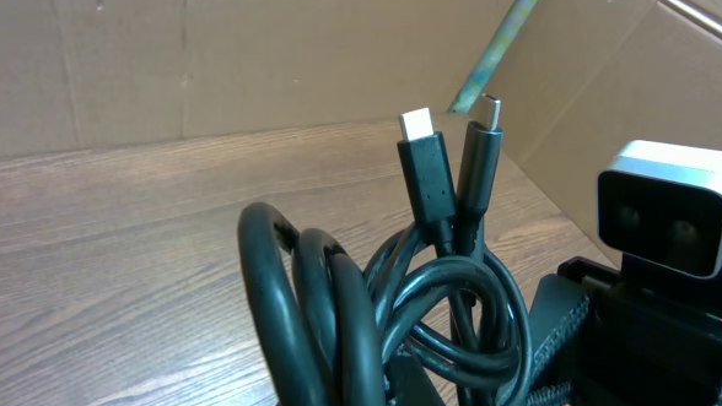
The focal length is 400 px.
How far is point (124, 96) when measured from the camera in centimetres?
58.3

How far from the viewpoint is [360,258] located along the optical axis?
64.0 centimetres

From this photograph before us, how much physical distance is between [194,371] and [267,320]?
18.09 inches

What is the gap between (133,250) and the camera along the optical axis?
52.7cm

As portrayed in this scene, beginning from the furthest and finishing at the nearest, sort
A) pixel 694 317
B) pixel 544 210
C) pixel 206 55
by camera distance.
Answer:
pixel 544 210
pixel 206 55
pixel 694 317

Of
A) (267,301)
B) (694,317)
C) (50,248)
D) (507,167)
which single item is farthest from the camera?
(507,167)

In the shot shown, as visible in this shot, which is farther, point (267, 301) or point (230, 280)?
point (230, 280)

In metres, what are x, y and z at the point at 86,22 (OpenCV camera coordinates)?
(-0.336, -0.221, 0.495)

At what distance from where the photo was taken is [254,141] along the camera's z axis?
74.1cm

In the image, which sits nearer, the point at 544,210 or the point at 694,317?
the point at 694,317

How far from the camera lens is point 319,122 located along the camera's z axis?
834 mm

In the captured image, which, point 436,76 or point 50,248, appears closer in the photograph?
point 50,248

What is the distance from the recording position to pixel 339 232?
661 millimetres

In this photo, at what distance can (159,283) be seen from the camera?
510mm

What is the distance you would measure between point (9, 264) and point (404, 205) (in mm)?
573

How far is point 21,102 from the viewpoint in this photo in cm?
52.1

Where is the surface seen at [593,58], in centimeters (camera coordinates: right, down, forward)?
(47.8, -29.7, 80.1)

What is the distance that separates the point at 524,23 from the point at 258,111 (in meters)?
0.643

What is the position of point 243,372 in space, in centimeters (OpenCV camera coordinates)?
(-13.8, 20.0, 47.3)

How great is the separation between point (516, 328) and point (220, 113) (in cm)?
66.2

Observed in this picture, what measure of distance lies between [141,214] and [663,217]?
598mm

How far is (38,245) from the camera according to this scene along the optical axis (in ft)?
1.622

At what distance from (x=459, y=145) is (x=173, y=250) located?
2.246 ft
